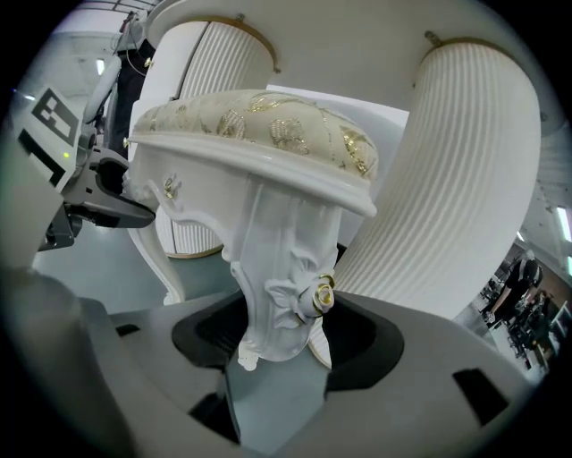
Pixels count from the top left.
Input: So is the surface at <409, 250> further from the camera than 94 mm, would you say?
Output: Yes.
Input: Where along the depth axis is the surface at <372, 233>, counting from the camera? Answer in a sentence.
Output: It's about 214 mm away.
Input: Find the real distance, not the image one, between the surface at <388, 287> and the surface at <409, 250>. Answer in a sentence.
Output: It comes to 70 mm.
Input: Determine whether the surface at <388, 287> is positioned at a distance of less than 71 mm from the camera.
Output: No.
